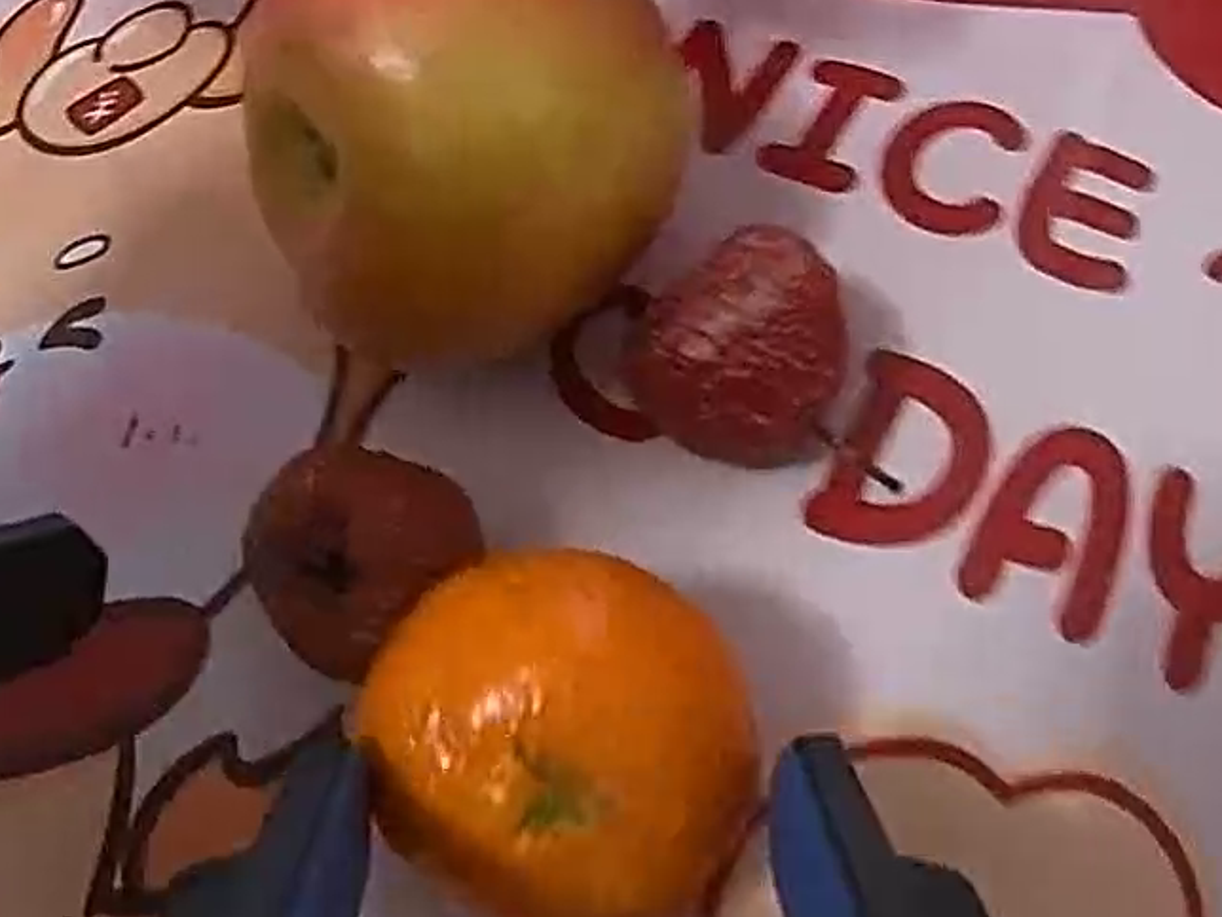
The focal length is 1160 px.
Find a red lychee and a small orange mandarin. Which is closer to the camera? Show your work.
Red lychee: pixel (733, 340), depth: about 14.9 cm
Small orange mandarin: pixel (553, 741), depth: about 11.4 cm
Compare the depths: 11.4 < 14.9
Closer to the camera: small orange mandarin
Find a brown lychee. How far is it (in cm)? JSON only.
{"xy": [357, 551], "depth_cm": 14.3}
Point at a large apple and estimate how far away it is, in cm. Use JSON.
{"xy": [471, 133], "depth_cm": 13.7}
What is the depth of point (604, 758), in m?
0.11
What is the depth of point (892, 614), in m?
0.15
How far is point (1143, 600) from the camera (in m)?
0.15
